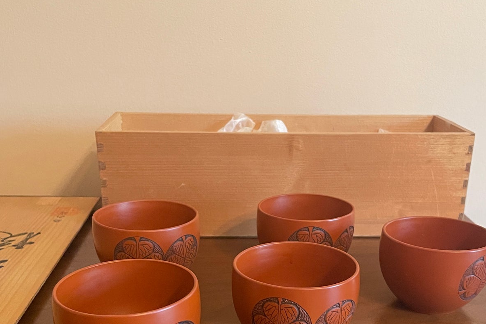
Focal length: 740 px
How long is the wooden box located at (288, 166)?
12.5in
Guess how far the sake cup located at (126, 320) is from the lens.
16.2in
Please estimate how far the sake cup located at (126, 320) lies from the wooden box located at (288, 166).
10.5in
